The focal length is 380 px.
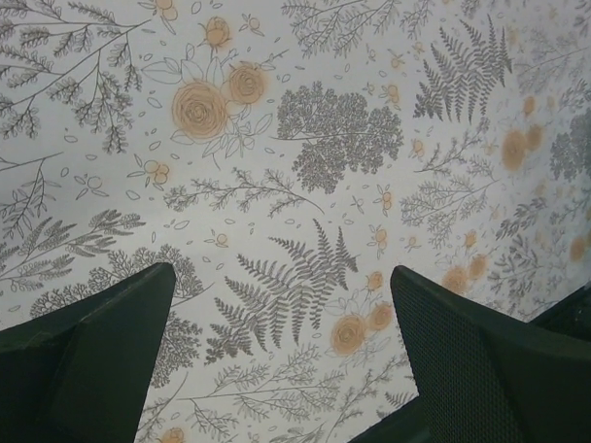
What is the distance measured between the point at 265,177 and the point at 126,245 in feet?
0.37

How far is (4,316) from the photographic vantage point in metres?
0.22

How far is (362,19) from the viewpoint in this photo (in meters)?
0.32

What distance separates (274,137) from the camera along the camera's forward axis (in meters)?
0.29

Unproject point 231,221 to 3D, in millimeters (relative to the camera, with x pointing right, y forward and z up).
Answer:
(-48, 287, 0)

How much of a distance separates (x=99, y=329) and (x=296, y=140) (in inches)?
9.39

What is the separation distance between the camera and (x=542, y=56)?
0.45 metres

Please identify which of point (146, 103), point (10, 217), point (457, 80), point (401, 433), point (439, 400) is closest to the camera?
point (439, 400)

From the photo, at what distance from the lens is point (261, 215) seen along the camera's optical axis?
0.30 metres

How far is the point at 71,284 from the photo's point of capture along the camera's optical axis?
238 millimetres

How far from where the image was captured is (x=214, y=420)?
301 millimetres

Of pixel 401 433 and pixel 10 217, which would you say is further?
pixel 401 433

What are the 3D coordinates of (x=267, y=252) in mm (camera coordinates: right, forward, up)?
(-22, 305, -25)

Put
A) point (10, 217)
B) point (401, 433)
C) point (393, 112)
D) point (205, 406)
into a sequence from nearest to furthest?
point (10, 217), point (205, 406), point (393, 112), point (401, 433)

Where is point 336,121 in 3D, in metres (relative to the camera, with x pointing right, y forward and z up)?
(0.034, 0.321, 0.083)

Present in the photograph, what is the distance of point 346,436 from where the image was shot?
377 mm

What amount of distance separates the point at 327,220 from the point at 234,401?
170 millimetres

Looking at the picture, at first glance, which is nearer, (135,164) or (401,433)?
(135,164)

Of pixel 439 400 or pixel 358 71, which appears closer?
pixel 439 400

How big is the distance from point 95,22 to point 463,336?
0.26 m

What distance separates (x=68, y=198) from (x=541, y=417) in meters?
0.25

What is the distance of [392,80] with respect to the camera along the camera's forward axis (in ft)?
1.13

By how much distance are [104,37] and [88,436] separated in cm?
22.9
